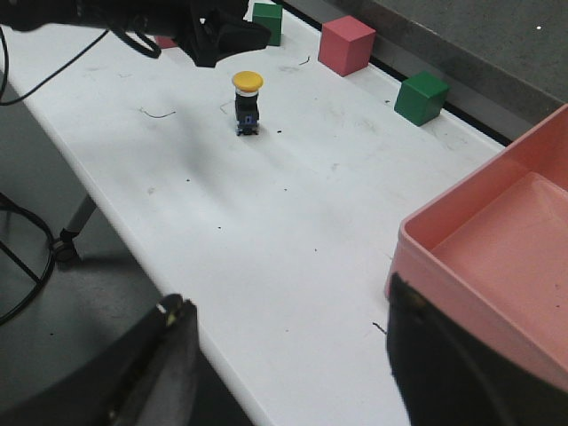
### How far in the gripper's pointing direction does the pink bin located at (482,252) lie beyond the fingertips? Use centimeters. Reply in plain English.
Looking down the gripper's axis, the fingertips are behind the pink bin located at (482,252) by 33.4 cm.

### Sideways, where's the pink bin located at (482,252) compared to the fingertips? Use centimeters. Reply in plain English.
Taken left-right from the claw, the pink bin located at (482,252) is located 21.4 cm right.

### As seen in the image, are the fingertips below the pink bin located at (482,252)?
Yes.

